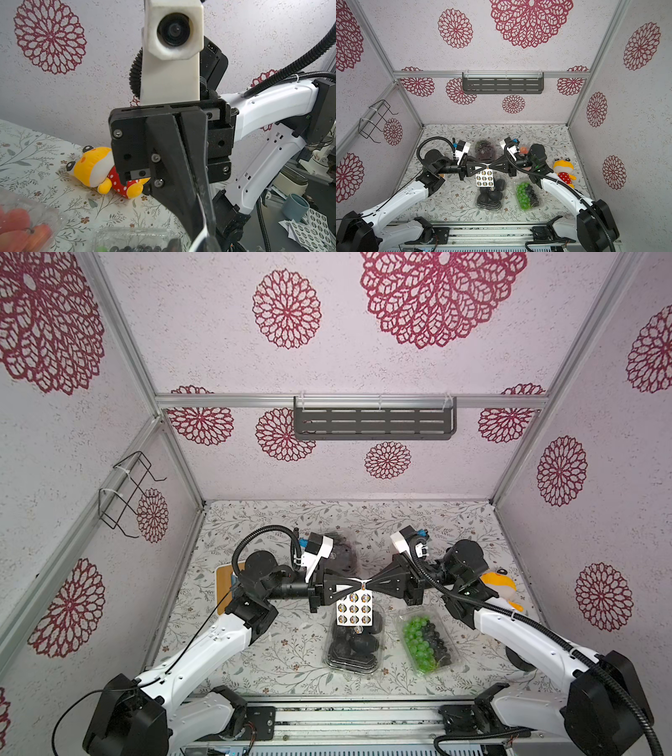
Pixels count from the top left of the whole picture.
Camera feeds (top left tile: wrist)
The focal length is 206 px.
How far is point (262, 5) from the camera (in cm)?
59.3
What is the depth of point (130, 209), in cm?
52.8
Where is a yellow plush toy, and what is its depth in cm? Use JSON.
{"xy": [101, 170], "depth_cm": 51.3}
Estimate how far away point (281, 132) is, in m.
0.40
